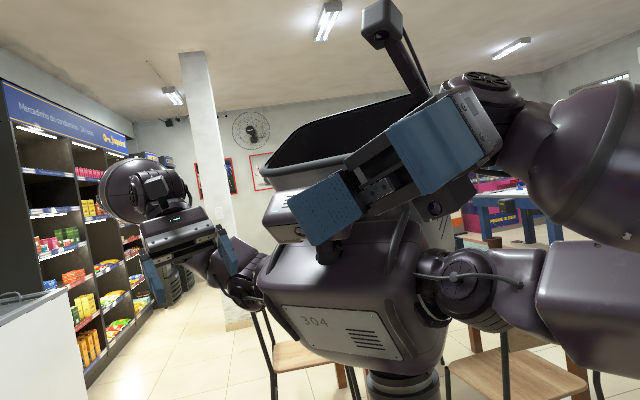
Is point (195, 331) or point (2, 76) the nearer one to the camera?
point (2, 76)

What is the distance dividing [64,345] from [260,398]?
1.239m

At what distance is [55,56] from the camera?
3.227m

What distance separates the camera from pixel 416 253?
601mm

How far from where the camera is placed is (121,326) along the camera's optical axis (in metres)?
3.766

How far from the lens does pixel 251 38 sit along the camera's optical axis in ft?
11.537

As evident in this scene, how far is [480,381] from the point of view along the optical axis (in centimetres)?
140.5

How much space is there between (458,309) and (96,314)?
3460 millimetres

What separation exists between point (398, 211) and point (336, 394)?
1.984 m

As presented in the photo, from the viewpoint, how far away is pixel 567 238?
16.876ft

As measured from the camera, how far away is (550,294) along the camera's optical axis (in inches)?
16.55

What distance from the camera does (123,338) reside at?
3.659 m

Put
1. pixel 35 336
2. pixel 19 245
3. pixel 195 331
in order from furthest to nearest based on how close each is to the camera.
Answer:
pixel 195 331 > pixel 19 245 > pixel 35 336

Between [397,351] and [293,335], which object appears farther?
[293,335]

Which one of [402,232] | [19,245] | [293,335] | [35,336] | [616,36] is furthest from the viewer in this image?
[616,36]

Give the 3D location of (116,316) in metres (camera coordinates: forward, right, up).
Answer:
(3.996, -2.150, -1.231)

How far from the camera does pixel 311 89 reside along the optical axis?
575.0 centimetres

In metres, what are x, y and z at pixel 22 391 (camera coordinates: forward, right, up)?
(1.871, -1.471, -0.947)

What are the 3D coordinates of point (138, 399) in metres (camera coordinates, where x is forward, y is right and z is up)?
(2.630, -1.262, -1.387)

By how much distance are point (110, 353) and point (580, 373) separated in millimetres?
3548

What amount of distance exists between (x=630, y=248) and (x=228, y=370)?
299.6 centimetres

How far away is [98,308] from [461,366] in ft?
9.905

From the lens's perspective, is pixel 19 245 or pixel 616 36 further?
pixel 616 36
